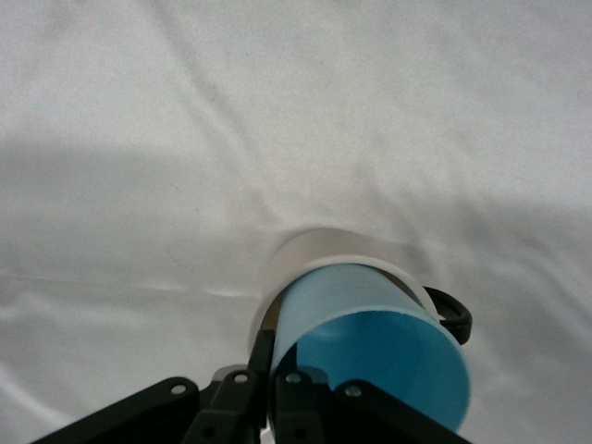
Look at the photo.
Let me check the distance from the blue cup seen at (370, 348) to the point at (212, 345). Measure in mm.
125 mm

What distance is the point at (553, 117) from the camera at (mm)?
241 mm

Compute the norm of the vector from the point at (239, 285) to the point at (244, 167). Measure in mm.
83 mm

At what distance from the camera does the blue cup seen at (370, 348) appear (mm)?
196 mm

how far is the point at (394, 298) from the point at (260, 235) in real life
Measure in mm.
131 mm

How far from the camera would you say the point at (394, 298) is (mm)?
134 mm

need distance the point at (425, 318) to the point at (553, 117)
Measure in mm.
203 mm

